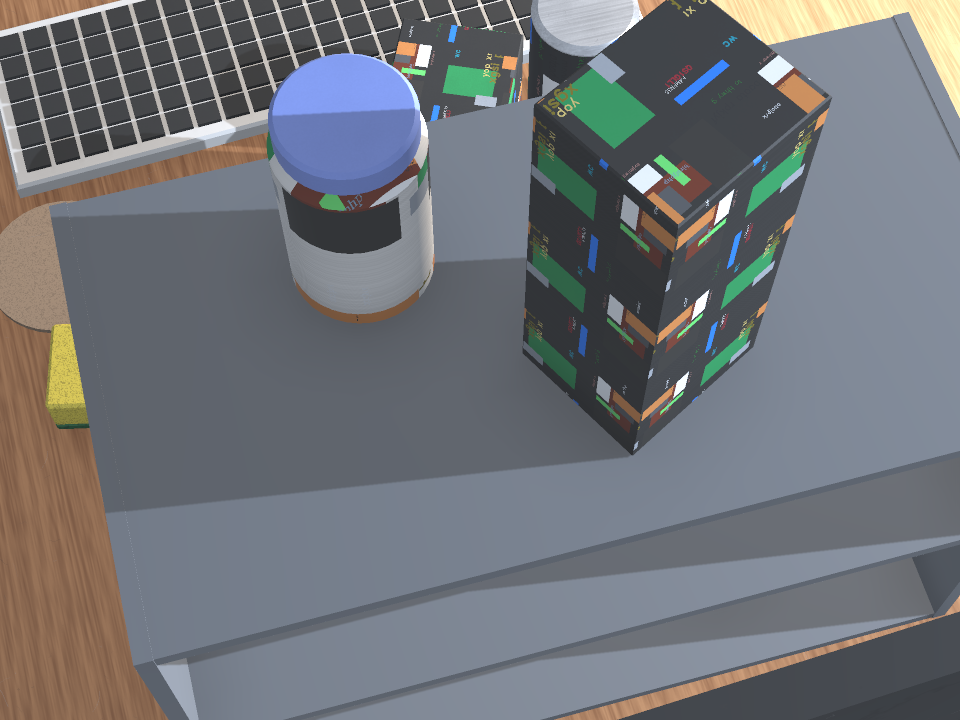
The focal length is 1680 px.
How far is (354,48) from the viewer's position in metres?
1.134

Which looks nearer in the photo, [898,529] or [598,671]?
[898,529]

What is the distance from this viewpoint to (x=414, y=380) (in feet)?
2.409

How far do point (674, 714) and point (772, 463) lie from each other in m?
0.162

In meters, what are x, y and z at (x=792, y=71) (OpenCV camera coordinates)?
(0.107, -0.099, 0.576)

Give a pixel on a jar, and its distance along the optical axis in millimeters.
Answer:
(353, 186), 645 millimeters

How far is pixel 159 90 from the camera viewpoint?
1119 millimetres

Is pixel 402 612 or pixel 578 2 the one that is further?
pixel 578 2

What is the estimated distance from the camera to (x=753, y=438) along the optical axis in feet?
2.367

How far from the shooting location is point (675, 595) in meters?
0.830

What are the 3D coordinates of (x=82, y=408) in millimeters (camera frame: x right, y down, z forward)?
(-236, 29, 1001)

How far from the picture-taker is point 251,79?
1.122m

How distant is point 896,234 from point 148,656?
14.92 inches

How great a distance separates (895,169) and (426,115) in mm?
255

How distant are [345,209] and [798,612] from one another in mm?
439

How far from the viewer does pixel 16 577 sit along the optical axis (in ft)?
3.231

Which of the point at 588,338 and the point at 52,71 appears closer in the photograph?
the point at 588,338

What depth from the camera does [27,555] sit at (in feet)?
3.250
